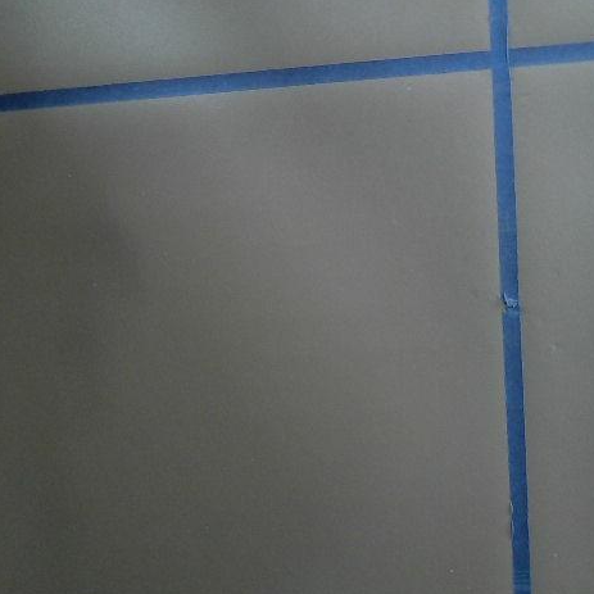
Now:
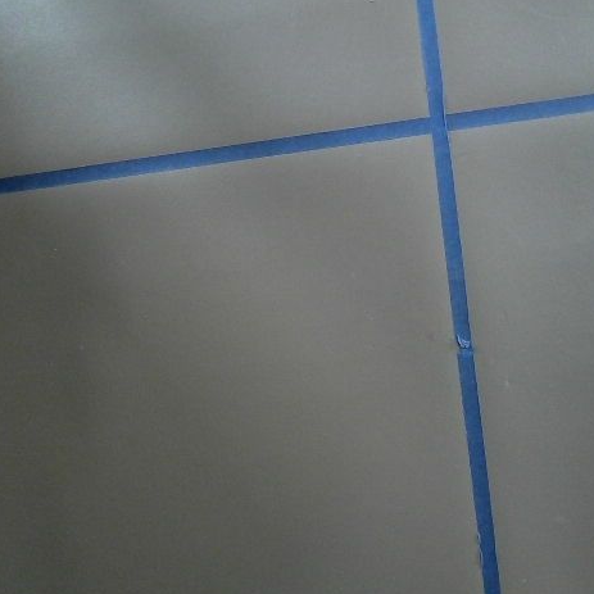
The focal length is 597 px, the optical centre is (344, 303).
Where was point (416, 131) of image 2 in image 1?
[474, 65]
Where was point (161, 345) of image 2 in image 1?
[181, 287]
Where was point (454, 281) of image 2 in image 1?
[505, 234]
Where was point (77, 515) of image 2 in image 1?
[84, 463]
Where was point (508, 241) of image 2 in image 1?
[567, 194]
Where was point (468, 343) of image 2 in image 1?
[516, 302]
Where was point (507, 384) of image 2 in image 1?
[554, 348]
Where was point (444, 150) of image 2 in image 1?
[504, 89]
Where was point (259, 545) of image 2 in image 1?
[278, 504]
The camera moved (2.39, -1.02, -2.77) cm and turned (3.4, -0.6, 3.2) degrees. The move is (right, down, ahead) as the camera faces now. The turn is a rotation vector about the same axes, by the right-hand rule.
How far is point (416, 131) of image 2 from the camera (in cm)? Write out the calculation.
In image 1: (474, 65)
Lens distortion: small
Without the rotation = (474, 65) rotated by (-3.4, 0.6, -3.2) degrees = (465, 98)
Shift in x = 465 − 416 = 49 px
Pixels from centre = 465 − 344 = 121 px
Depth = (focal length × move right − pixels from centre × move ahead) / shift = (597 × 2.39 − 121 × (-2.77)) / 49 = (1426.83 − (-335.17)) / 49 = 1762 / 49 = 36.0 cm
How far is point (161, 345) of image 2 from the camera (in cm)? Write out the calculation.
In image 1: (181, 287)
Lens distortion: small
Without the rotation = (181, 287) rotated by (-3.4, 0.6, -3.2) degrees = (188, 331)
Shift in x = 188 − 161 = 27 px
Pixels from centre = 188 − 344 = -156 px
Depth = (focal length × move right − pixels from centre × move ahead) / shift = (597 × 2.39 − (-156) × (-2.77)) / 27 = (1426.83 − 432.12) / 27 = 994.71 / 27 = 36.8 cm
